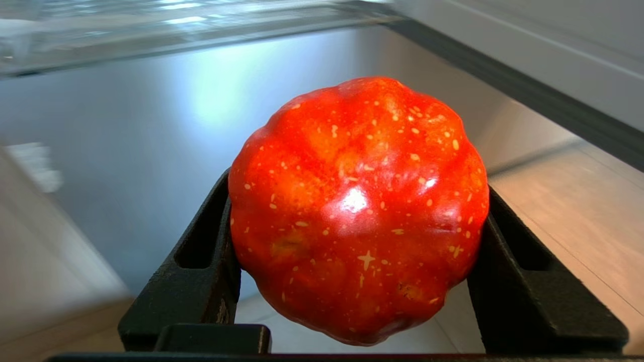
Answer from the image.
Which has the lower depth value, the spot at (54, 127) or the spot at (496, 117)? -> The spot at (54, 127) is nearer the lens.
Range to the spot at (313, 33)? -> Around 529 millimeters.
Given the spot at (233, 75) and the spot at (628, 79), return the one farther from the camera. -> Probably the spot at (233, 75).
distance from camera to the spot at (301, 26)? -> Close to 513 millimeters.
From this vantage point, how far off is the spot at (229, 141)? -> The depth is 589 millimeters.
